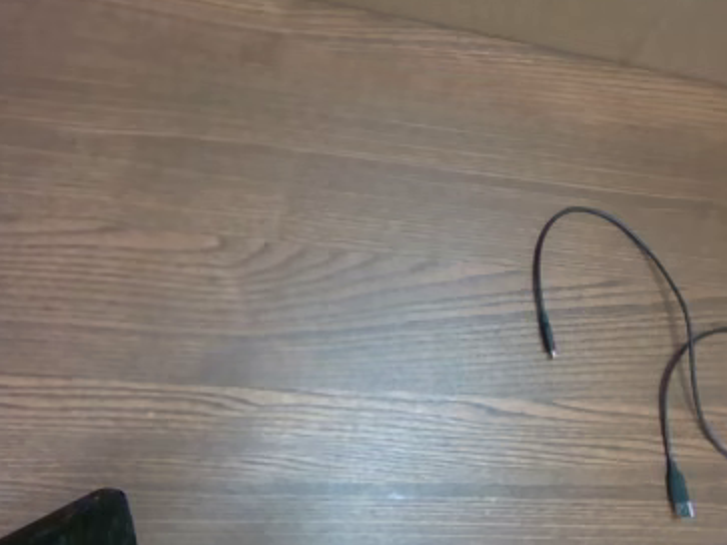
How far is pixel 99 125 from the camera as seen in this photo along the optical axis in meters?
0.58

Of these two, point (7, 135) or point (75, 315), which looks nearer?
point (75, 315)

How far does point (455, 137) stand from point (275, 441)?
32.8 centimetres

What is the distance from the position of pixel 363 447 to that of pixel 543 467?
15.6 cm

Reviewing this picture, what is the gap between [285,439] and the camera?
1.685ft

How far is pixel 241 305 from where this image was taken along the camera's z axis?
0.54m

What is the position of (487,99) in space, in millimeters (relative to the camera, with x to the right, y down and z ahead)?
(126, -174, 652)

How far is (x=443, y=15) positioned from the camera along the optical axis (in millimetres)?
658

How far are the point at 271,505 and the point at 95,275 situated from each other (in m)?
0.22

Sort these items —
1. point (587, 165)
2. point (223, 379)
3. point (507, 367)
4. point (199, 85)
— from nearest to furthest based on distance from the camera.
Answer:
point (223, 379) → point (507, 367) → point (199, 85) → point (587, 165)

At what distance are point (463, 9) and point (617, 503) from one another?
0.49 meters

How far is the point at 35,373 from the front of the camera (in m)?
0.51

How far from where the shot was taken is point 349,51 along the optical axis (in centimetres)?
64.3

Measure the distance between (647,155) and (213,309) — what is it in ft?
1.52

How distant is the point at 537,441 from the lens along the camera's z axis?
54.2cm

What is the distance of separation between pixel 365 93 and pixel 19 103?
0.937 ft

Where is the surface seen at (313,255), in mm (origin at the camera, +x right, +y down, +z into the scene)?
(-40, -14, 568)

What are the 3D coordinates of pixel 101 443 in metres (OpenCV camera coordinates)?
(-0.187, 0.124, 0.495)

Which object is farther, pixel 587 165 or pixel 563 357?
pixel 587 165

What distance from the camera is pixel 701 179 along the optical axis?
0.67m

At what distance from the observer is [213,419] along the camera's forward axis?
1.677ft

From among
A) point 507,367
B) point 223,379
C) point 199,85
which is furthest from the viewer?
point 199,85
